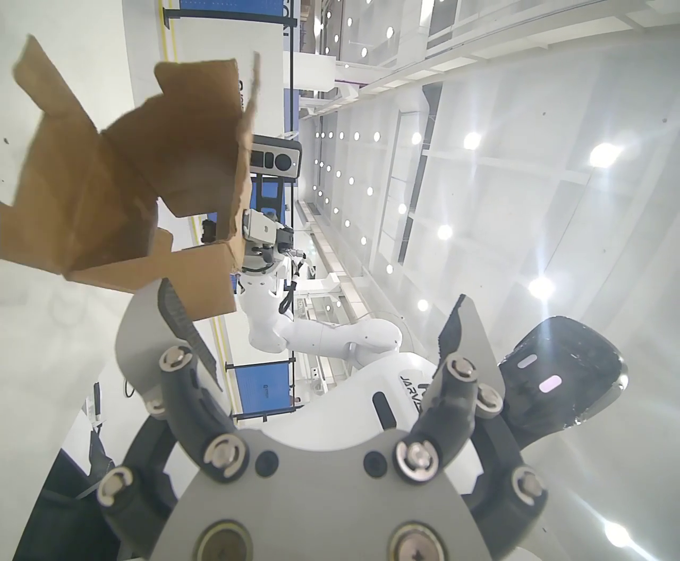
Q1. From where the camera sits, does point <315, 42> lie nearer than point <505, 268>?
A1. No.

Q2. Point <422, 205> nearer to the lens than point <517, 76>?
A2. No.

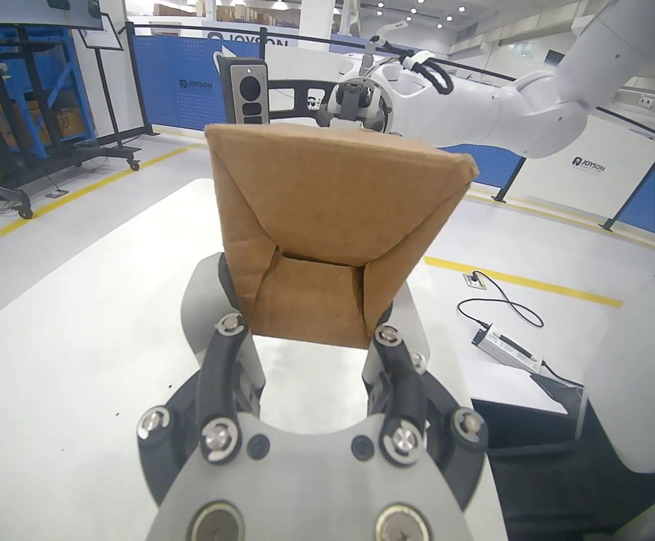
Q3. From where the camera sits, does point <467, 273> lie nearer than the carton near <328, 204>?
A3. No.

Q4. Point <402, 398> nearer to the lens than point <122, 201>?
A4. Yes.

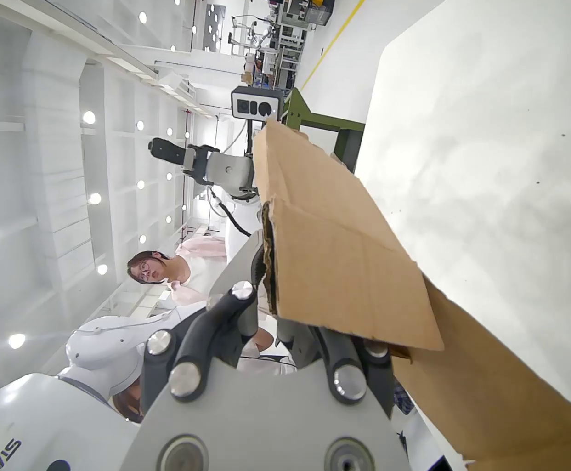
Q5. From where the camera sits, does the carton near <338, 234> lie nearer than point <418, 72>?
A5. Yes.

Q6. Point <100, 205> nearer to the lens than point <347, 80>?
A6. No.

